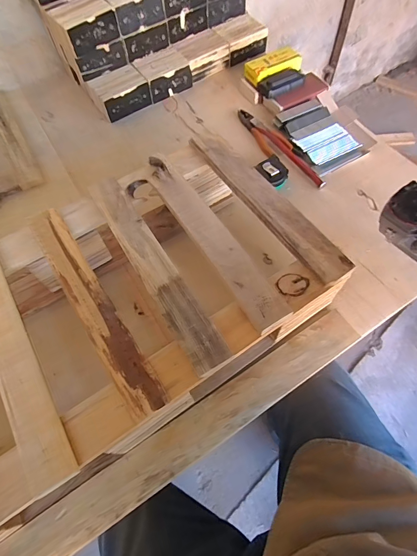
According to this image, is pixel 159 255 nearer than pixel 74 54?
Yes

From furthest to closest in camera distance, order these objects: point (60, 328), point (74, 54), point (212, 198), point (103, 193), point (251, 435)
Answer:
point (251, 435) > point (74, 54) > point (212, 198) > point (60, 328) > point (103, 193)

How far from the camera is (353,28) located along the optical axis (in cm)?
133.1

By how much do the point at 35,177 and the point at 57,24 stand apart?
310 mm

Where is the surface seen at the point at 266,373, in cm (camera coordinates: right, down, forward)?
(8.8, 14.3, 50.5)

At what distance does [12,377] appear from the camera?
393 millimetres

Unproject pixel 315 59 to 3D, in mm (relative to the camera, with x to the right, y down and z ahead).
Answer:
(436, -892, 1372)

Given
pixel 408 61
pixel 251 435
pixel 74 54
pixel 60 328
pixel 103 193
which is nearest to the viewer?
pixel 103 193

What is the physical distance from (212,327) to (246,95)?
0.663 metres

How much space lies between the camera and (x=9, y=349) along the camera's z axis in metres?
0.409

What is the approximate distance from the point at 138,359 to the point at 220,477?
2.491ft

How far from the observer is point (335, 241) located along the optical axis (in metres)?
0.655

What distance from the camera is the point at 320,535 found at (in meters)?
0.409

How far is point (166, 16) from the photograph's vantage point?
2.553ft

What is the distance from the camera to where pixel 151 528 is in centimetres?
51.0

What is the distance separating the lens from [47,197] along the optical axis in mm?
707

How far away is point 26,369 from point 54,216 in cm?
23.4

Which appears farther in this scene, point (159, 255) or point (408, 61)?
point (408, 61)

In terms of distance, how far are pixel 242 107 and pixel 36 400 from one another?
29.47 inches

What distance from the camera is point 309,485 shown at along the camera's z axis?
0.471m

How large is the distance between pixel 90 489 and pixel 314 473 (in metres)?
0.310

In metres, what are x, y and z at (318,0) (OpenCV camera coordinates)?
(0.387, -0.979, 1.185)

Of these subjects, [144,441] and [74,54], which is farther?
[74,54]
